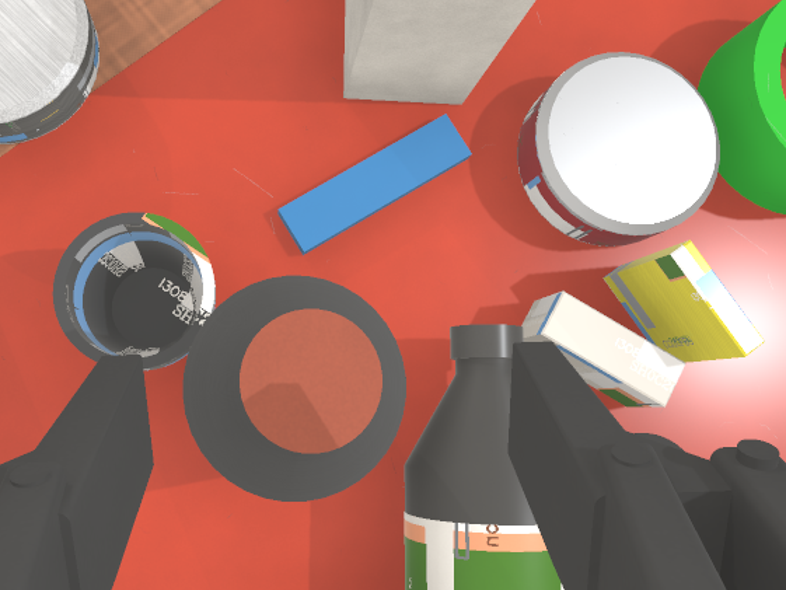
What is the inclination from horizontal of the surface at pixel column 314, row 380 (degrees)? 0 deg
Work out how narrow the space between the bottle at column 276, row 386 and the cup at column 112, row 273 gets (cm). 0.6 cm
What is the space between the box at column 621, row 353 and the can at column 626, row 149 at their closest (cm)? 3.4 cm
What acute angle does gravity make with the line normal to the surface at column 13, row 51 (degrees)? 0 deg
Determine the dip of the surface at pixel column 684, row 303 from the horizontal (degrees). 90 deg
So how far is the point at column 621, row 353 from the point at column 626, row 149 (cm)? 9.0 cm
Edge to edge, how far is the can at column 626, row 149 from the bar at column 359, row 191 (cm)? 2.3 cm
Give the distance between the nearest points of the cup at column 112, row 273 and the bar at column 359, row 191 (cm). 4.4 cm
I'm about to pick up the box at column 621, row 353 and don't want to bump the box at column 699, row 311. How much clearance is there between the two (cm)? 0.8 cm
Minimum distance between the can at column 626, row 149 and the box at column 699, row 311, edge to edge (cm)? 0.9 cm
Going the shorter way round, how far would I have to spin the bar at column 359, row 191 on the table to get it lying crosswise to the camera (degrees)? 32 deg
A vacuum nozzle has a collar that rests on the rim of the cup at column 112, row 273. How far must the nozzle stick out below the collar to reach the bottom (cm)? 5.8 cm
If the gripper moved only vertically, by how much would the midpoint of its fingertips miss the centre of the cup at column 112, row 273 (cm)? 7.0 cm
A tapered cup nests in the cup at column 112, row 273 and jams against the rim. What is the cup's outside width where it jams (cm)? 5.0 cm
